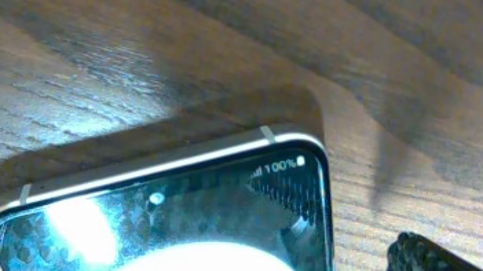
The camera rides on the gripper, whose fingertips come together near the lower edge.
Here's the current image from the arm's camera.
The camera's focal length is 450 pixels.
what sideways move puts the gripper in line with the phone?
Left 0.5 cm

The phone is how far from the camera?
9.4 cm

